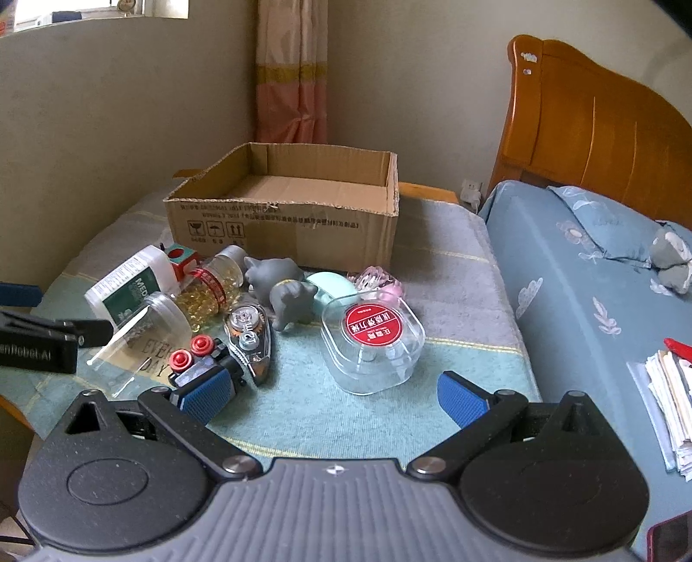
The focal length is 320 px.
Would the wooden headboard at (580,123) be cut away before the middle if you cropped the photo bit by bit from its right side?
Yes
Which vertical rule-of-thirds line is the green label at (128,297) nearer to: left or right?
Left
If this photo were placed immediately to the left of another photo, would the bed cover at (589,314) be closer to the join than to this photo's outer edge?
Yes
